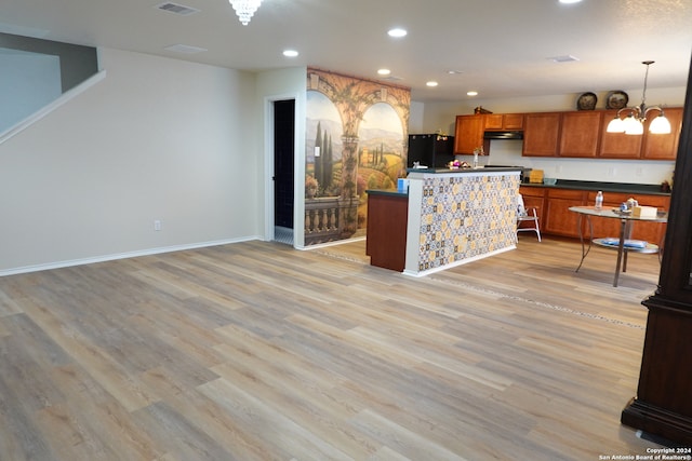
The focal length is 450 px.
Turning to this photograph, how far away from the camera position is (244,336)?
3.20 m

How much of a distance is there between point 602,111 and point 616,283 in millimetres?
3438

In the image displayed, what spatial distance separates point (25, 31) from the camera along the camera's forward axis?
4309 millimetres

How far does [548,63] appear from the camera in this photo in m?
5.02

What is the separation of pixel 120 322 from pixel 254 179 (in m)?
3.59

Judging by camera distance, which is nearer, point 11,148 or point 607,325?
point 607,325

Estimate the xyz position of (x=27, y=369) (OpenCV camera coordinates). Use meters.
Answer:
(-1.90, 0.83, 2.66)

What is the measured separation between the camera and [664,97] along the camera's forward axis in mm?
6625

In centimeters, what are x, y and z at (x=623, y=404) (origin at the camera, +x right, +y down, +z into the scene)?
(151, 95, 243)

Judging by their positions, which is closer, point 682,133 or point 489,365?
point 682,133

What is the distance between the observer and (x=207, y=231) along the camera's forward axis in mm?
6223

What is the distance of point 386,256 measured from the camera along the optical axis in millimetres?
5191

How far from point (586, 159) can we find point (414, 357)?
6036 millimetres

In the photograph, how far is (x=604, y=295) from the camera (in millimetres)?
4371

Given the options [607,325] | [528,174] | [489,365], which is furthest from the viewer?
[528,174]

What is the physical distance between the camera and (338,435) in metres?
2.11

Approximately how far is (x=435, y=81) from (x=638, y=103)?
3181mm

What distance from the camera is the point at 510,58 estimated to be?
4883 millimetres

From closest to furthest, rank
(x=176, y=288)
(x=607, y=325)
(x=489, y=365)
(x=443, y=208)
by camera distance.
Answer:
(x=489, y=365), (x=607, y=325), (x=176, y=288), (x=443, y=208)

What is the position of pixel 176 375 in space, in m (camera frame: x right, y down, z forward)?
(-1.00, 0.86, 2.63)

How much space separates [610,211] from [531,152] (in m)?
3.10

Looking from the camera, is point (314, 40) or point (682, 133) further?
point (314, 40)

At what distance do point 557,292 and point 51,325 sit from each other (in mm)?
4447
